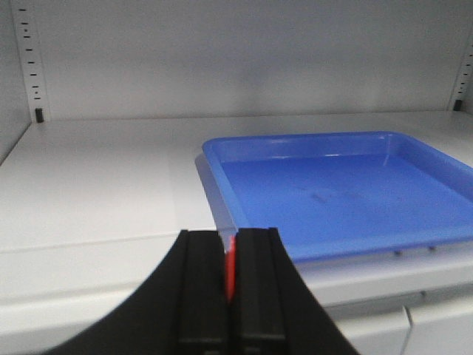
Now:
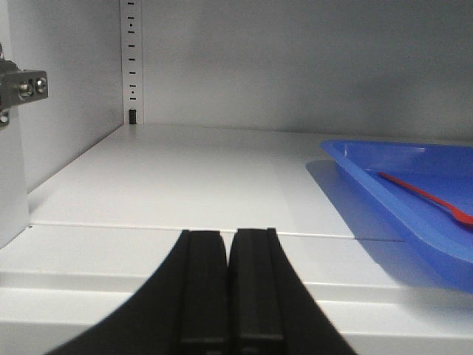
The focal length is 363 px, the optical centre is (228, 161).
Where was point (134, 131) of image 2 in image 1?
[43, 131]
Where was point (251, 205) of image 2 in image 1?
[147, 207]
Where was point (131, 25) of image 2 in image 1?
[26, 30]
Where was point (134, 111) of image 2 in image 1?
[40, 110]
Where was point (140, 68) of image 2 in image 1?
[41, 70]
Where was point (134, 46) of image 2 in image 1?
[32, 50]
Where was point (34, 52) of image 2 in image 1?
out of view
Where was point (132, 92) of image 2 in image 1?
[36, 93]
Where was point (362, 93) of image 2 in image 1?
[244, 82]
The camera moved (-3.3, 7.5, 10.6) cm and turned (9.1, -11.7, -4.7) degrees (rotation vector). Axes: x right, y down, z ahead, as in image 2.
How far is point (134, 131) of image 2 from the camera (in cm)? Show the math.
Match in image 1: (43, 131)
Lens distortion: small
Corrected for the turn = (43, 131) rotated by (-9.1, 11.7, 4.7) degrees = (130, 178)
Disparity in y = 178 − 131 = 47 px
Pixels from centre = 178 − 161 = 17 px
Depth = (focal length × move down − pixels from centre × move ahead) / disparity = (363 × 7.5 − 17 × 10.6) / 47 = (2722.5 − 180.2) / 47 = 2542.3 / 47 = 54.1 cm
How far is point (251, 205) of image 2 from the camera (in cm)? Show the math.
Match in image 1: (147, 207)
Lens distortion: small
Corrected for the turn = (147, 207) rotated by (-9.1, 11.7, 4.7) degrees = (215, 262)
Disparity in y = 262 − 205 = 57 px
Pixels from centre = 262 − 161 = 101 px
Depth = (focal length × move down − pixels from centre × move ahead) / disparity = (363 × 7.5 − 101 × 10.6) / 57 = (2722.5 − 1070.6) / 57 = 1651.9 / 57 = 29.0 cm
